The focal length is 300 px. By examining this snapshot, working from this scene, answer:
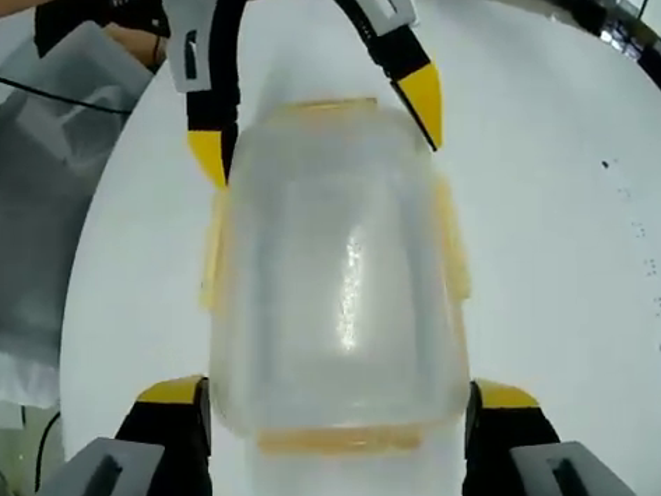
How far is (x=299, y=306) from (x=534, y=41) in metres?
0.587

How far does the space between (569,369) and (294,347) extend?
20.2cm

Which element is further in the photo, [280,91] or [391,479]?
[280,91]

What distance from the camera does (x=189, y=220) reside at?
231 millimetres

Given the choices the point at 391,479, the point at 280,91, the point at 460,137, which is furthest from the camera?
the point at 280,91

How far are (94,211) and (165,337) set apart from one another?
18.6 centimetres

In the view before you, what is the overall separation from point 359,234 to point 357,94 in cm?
17.9

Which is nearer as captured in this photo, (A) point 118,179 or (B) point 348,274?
(B) point 348,274

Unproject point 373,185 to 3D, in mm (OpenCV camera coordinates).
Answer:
(27, -39, 179)

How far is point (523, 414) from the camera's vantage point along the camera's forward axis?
69mm

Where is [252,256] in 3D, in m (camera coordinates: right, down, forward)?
(-0.046, 0.005, 0.171)

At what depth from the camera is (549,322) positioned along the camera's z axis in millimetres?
171

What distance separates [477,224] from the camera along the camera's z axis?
20.7 centimetres

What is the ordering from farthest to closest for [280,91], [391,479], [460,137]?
[280,91], [460,137], [391,479]

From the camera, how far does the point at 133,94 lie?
1.101 feet

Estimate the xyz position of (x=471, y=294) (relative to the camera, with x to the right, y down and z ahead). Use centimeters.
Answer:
(9.7, 3.2, 18.6)

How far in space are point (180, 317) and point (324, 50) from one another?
343mm

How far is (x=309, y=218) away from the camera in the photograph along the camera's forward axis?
178mm

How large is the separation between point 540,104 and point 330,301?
342 mm

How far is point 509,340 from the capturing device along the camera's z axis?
17.1 cm

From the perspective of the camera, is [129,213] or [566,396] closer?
[566,396]

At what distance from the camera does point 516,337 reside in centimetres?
17.1

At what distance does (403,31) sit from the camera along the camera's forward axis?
0.110 m
